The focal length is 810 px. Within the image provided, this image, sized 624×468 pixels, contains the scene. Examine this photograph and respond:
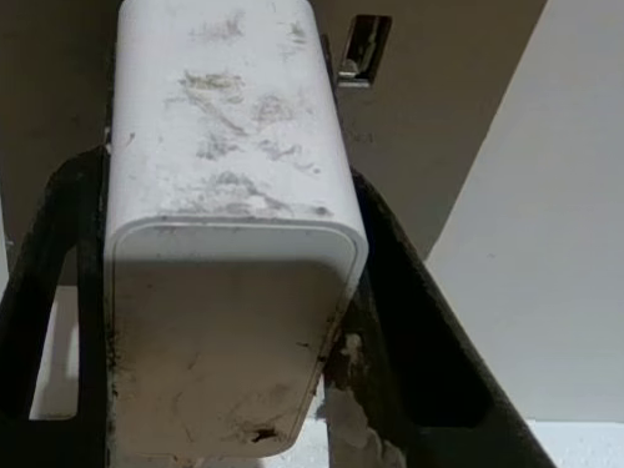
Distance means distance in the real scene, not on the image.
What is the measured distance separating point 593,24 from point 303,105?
69 mm

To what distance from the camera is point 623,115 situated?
0.535 feet

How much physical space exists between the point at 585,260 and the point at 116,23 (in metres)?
0.122

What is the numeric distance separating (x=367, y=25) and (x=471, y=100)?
0.082 feet

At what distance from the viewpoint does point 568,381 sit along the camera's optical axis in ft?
0.756

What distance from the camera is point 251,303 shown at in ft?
0.318

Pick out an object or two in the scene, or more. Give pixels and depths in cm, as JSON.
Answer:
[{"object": "adapter", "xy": [225, 214], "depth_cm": 8.8}, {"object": "wall socket", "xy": [436, 40], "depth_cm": 13.1}]

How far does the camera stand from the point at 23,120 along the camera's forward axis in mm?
126

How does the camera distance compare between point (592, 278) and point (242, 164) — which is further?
point (592, 278)

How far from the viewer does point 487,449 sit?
0.079 meters

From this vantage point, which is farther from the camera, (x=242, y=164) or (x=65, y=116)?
(x=65, y=116)

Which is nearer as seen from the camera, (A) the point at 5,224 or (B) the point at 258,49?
(B) the point at 258,49

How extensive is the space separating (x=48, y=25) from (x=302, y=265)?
0.182 ft

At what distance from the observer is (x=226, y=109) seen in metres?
0.098

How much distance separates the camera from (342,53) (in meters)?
0.131

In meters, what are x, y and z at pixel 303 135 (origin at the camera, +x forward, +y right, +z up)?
(0.097, -0.001, 0.012)

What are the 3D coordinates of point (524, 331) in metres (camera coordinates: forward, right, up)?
(0.211, 0.050, -0.023)

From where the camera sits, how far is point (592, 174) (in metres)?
0.174
